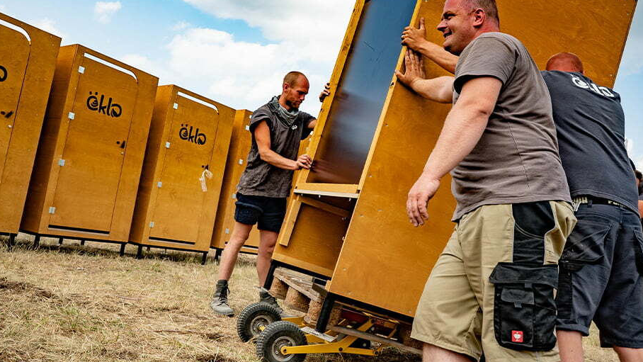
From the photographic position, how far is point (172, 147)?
6.79m

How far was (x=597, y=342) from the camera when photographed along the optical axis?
251 inches

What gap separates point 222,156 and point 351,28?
4.32 meters

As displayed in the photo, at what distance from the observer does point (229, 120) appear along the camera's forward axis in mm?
7527

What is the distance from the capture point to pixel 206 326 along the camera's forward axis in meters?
3.23

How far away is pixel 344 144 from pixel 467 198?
150 cm

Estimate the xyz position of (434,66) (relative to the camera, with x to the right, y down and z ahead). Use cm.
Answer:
(58, -59, 251)

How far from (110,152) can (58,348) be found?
429 cm

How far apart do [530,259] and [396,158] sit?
1113mm

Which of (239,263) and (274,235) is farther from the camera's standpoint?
(239,263)

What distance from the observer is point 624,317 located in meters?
2.05

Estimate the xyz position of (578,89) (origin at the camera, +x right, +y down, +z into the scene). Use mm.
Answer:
(1065, -379, 2044)

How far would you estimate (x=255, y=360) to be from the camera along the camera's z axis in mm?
2556

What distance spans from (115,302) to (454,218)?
8.95ft

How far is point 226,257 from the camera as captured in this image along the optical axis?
3.71m

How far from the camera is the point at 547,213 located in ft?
4.94

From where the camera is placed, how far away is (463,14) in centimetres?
193

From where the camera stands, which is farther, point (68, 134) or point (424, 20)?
point (68, 134)

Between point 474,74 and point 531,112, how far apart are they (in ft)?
0.85

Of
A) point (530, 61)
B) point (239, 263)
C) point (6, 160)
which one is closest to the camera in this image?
point (530, 61)

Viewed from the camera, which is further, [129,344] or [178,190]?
[178,190]

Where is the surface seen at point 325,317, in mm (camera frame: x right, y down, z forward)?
(18, 681, 2469)

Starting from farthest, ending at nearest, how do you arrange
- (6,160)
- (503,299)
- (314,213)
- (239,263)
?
(239,263)
(6,160)
(314,213)
(503,299)
